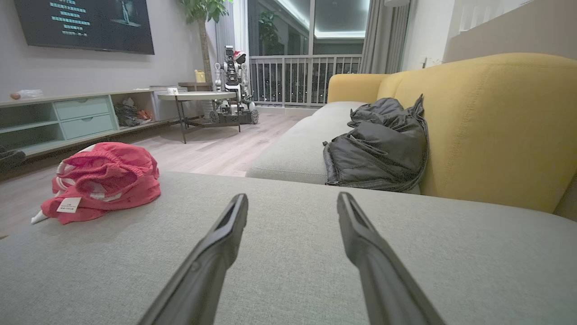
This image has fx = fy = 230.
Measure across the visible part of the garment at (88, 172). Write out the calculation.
Actual size ≈ 12.0 cm
Endpoints: (82, 150), (101, 215)
Size in the image = √((101 − 82)² + (215 − 150)²) = 68 px
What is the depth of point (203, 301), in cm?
6.3
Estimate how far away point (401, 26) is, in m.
3.024
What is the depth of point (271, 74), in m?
3.954
